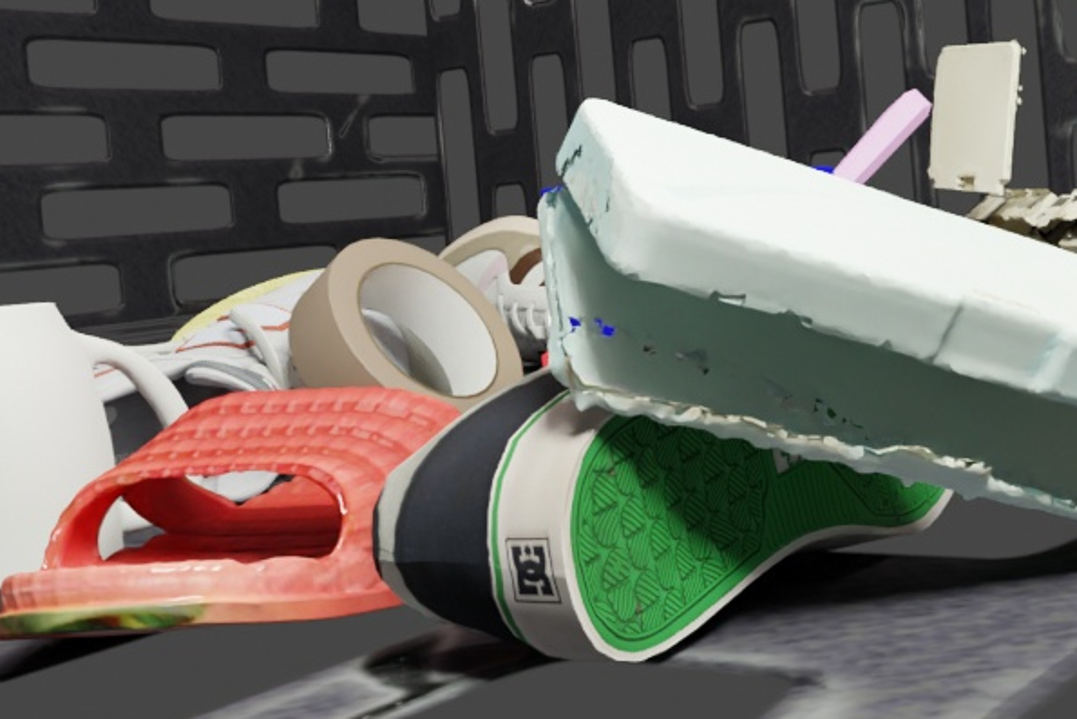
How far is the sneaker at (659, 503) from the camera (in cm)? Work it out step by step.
Edge pixels: (375, 550), (945, 492)
Actual size across the view ≈ 16.1 cm
Apparent size = √((945 - 375)² + (550 - 492)²) = 573 px
Focal length ≈ 1660 px
Depth = focal length · actual size / apparent size = 1660 · 16.1 / 573 = 46.6 cm
